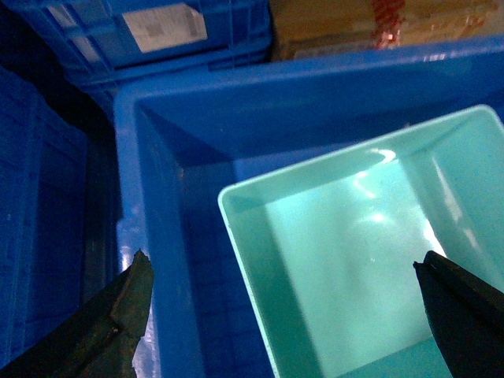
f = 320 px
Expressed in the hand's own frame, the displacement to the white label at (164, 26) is 12.7 cm to the left, 5.1 cm up and 38.9 cm forward.
